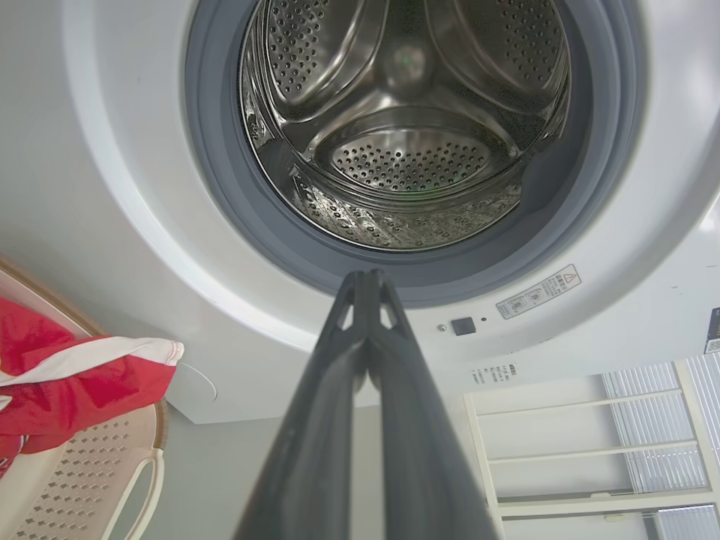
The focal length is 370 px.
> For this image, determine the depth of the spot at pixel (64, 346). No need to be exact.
0.35 m
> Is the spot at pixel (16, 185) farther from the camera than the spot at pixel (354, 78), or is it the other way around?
the spot at pixel (354, 78)
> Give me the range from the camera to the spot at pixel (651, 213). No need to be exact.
0.29 m
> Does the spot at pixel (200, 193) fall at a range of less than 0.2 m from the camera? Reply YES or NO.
NO
